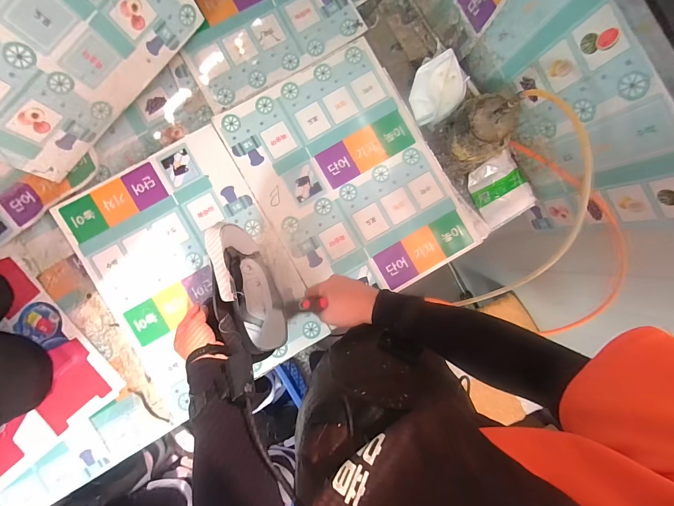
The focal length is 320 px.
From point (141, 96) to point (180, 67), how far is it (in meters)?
0.109

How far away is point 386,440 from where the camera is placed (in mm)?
337

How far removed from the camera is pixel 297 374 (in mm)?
1363

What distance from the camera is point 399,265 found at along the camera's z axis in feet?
2.314

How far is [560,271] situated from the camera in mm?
811

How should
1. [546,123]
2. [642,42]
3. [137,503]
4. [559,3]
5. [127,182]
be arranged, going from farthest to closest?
[137,503], [127,182], [546,123], [559,3], [642,42]

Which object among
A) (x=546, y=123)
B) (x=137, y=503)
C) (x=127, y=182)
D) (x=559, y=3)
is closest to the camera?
(x=559, y=3)

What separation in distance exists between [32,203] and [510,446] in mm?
949

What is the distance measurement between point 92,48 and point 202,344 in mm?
557

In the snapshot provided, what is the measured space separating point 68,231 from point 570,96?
1.013 metres

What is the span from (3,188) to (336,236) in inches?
26.80

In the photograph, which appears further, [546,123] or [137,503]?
[137,503]

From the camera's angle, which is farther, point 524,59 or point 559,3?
point 524,59

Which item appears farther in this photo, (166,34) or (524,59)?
(166,34)

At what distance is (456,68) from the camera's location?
0.675m

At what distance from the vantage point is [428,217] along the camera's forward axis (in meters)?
0.704

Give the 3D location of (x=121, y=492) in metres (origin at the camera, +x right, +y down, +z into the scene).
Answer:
(-0.671, 0.745, 0.982)

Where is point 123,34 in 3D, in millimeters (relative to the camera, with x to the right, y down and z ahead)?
(-394, -402, 580)

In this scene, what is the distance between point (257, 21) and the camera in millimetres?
706

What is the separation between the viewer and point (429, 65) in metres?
0.679

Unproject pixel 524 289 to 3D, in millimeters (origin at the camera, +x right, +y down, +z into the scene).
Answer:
(595, 116, 1002)

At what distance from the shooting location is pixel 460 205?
71.1 centimetres

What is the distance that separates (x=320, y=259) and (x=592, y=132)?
543mm
